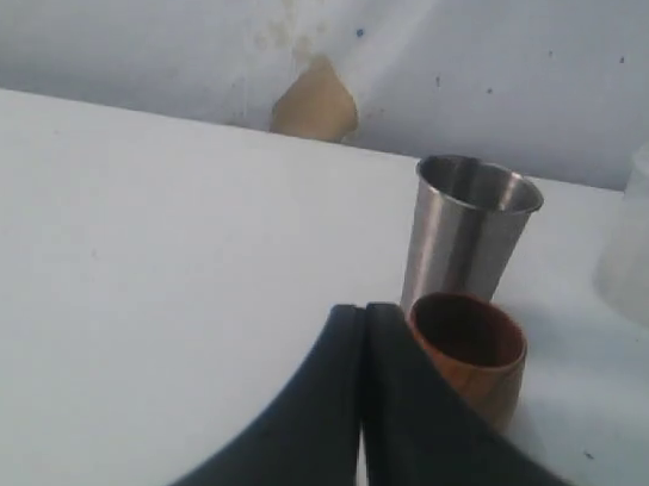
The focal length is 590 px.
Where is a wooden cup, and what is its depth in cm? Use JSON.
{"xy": [474, 343], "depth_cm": 36.9}
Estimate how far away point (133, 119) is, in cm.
70.6
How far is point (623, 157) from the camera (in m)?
0.815
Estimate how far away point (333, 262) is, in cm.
50.5
